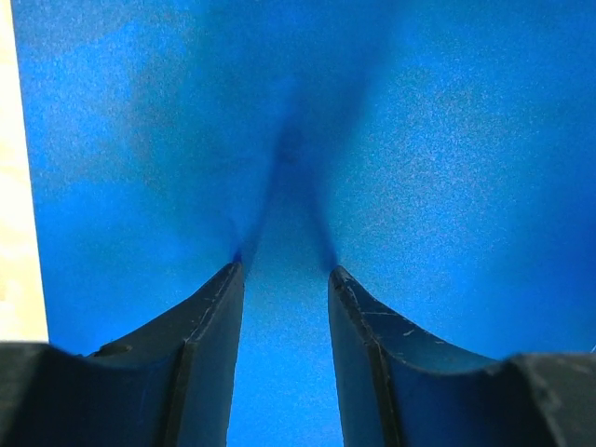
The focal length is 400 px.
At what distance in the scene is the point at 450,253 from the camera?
0.156m

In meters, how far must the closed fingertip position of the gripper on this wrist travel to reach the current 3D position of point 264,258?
0.009

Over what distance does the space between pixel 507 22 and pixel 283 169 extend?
0.080 m

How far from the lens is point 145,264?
148 millimetres

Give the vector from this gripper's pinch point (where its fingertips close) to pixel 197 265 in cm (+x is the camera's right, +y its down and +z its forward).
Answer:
(-3.2, -0.3, 0.1)

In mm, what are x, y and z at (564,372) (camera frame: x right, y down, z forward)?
(22, 12, 33)

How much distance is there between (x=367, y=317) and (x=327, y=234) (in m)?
0.057

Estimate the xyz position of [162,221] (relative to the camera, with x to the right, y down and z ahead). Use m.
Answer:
(-0.048, -0.001, 0.141)

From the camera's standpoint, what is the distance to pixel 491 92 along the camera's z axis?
5.11 inches

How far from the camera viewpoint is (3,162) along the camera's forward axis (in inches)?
4.95

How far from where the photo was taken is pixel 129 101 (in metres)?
0.121

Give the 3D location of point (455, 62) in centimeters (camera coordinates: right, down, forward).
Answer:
(4.8, -4.9, 12.5)

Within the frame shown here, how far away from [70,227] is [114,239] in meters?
0.015

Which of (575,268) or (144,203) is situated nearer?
(144,203)

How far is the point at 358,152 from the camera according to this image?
0.444ft

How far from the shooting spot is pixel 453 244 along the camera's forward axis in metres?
0.155

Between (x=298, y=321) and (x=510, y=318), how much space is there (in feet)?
0.298

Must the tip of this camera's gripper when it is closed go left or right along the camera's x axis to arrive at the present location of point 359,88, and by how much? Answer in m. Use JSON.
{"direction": "right", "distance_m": 0.025}

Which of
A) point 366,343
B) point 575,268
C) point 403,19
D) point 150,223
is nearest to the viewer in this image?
point 366,343

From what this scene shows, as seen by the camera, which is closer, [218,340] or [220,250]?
[218,340]

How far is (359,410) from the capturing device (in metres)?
0.081

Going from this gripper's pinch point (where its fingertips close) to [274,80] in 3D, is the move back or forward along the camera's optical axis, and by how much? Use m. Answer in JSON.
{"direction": "back", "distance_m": 0.027}

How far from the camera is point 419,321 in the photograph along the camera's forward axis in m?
0.170

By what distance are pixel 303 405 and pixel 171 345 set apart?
5.19 inches

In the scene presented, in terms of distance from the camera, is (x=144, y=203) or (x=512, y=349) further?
(x=512, y=349)

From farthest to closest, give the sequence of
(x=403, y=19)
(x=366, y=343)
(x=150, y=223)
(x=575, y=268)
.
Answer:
(x=575, y=268), (x=150, y=223), (x=403, y=19), (x=366, y=343)

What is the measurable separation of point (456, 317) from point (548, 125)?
0.082 meters
